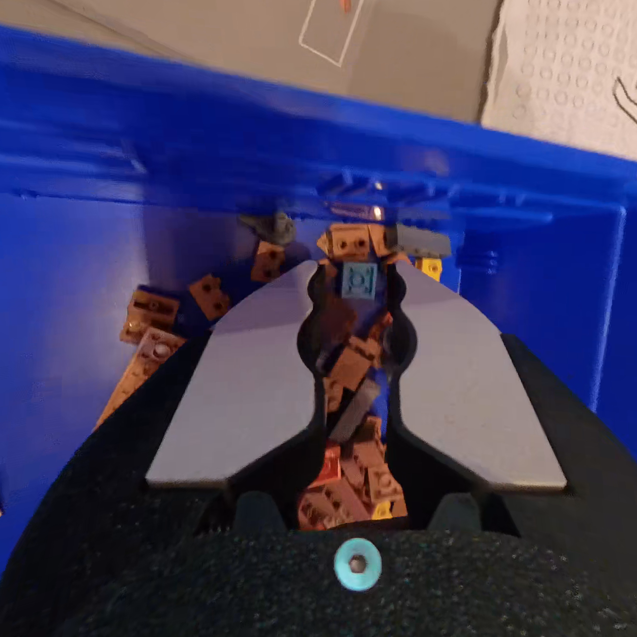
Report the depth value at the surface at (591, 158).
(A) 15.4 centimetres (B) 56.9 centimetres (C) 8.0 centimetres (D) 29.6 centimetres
(C)
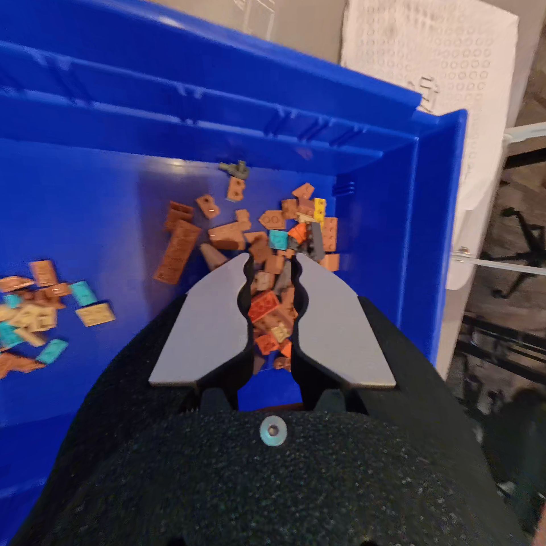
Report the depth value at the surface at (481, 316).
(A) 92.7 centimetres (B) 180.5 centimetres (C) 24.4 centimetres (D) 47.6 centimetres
(B)
